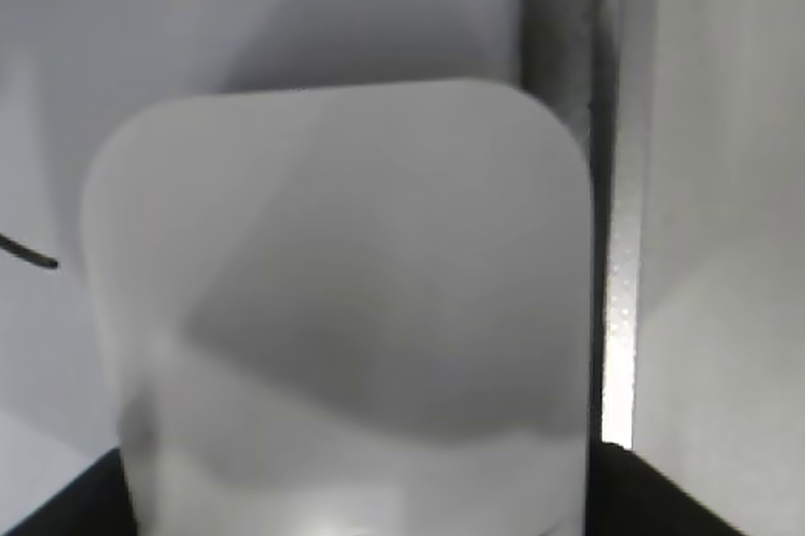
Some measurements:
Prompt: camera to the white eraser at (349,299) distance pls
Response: 91 mm.

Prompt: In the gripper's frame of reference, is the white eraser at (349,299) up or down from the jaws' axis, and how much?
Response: Up 39 mm.

